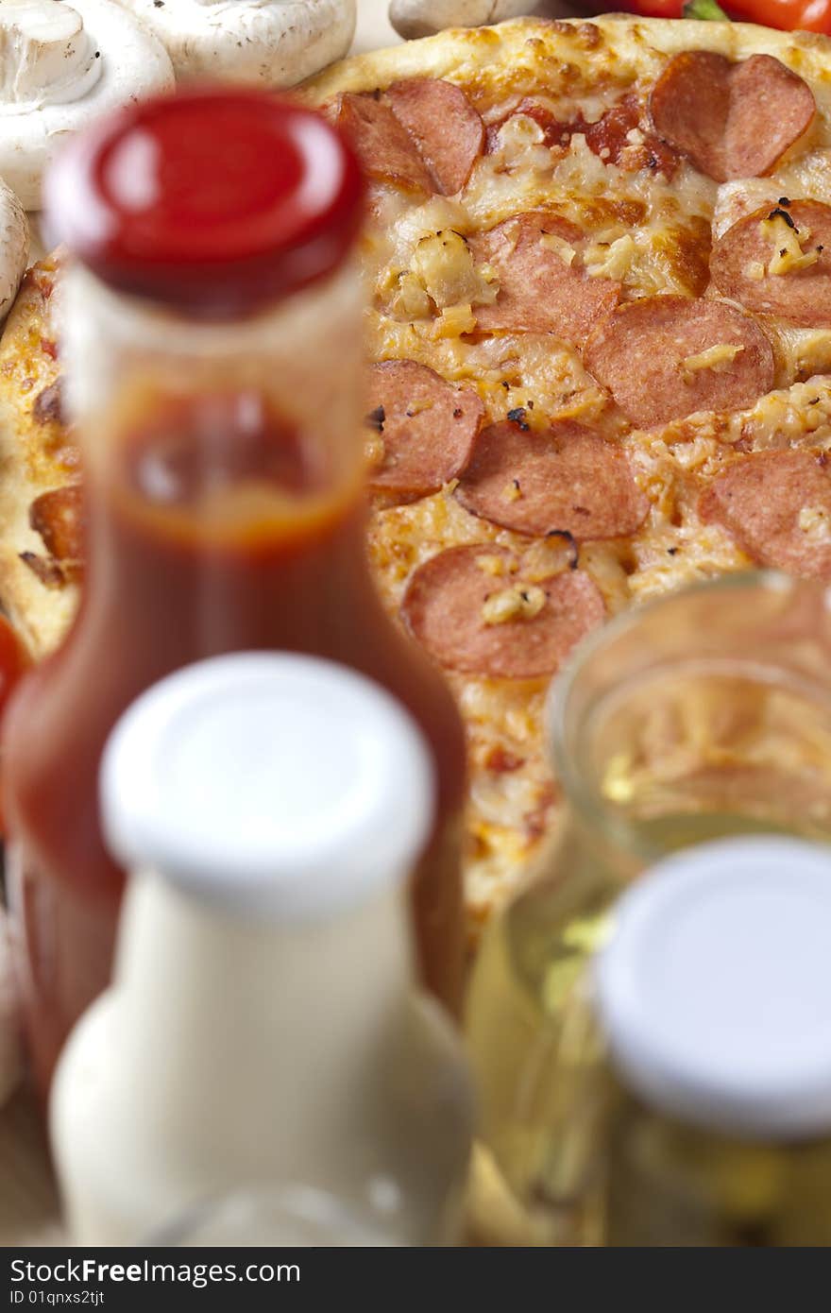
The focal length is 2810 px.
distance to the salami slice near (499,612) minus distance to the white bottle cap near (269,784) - 0.237 m
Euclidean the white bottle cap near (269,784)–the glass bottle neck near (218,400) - 0.059 m
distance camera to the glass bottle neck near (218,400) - 0.385 m
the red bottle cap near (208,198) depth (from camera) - 0.382 m
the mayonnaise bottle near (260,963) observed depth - 0.368 m
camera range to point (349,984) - 0.375 m
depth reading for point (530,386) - 0.672 m
